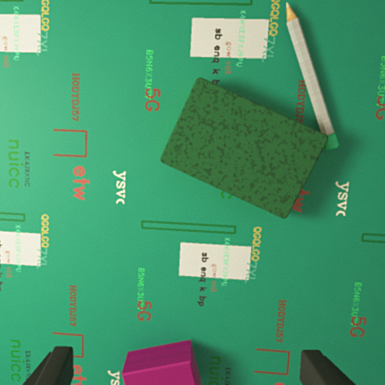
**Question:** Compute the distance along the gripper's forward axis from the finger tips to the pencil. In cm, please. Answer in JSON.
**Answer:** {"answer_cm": 15.0}

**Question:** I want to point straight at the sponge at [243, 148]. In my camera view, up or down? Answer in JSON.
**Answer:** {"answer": "up"}

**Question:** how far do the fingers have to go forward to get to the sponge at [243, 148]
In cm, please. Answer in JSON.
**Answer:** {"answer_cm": 13.7}

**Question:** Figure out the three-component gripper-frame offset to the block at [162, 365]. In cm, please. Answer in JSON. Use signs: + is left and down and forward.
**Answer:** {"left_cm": 0.8, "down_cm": 8.3, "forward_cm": 13.4}

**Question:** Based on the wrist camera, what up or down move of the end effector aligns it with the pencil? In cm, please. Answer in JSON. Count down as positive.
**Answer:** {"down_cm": -12.1}

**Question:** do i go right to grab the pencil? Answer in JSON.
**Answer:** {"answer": true}

